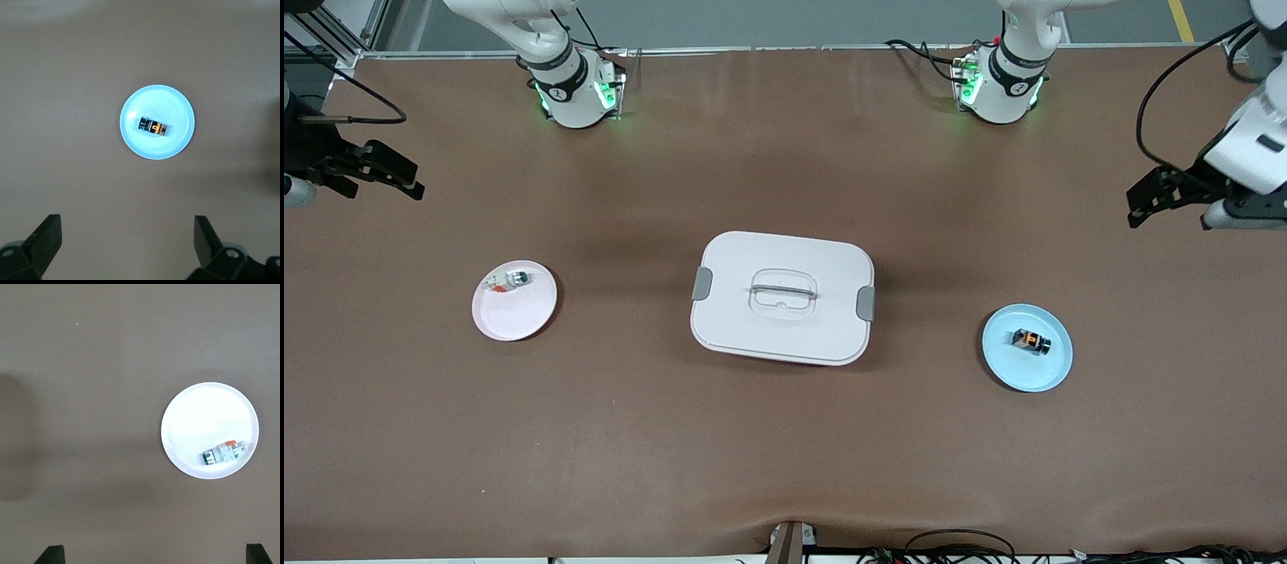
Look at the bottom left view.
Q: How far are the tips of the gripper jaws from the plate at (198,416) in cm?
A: Close to 44.3 cm.
